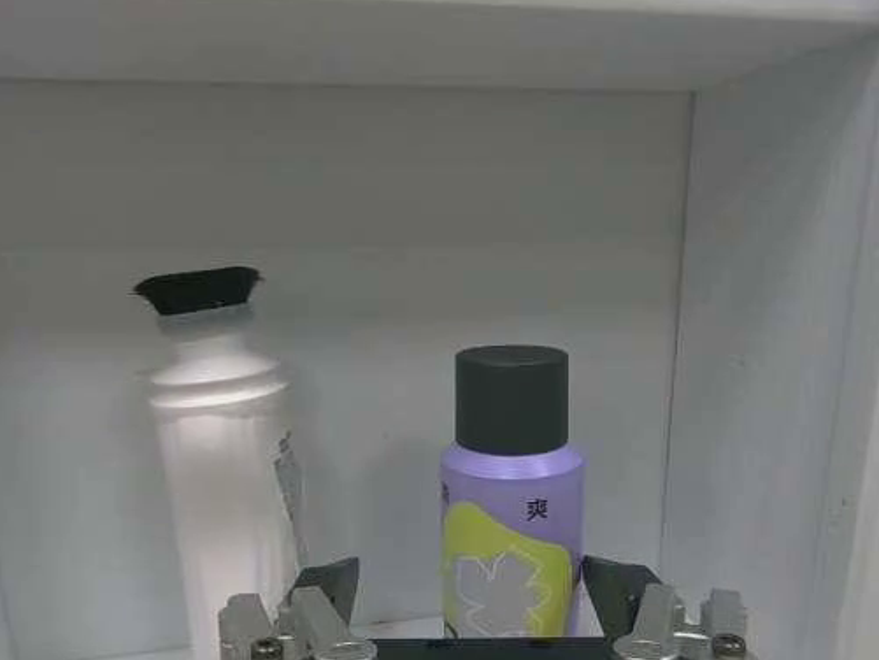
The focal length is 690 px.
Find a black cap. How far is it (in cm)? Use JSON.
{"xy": [511, 388], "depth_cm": 19.2}
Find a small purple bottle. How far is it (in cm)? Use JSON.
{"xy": [511, 464], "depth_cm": 19.4}
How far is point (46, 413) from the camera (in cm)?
24.4
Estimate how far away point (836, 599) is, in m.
0.200
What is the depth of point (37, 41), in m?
0.177
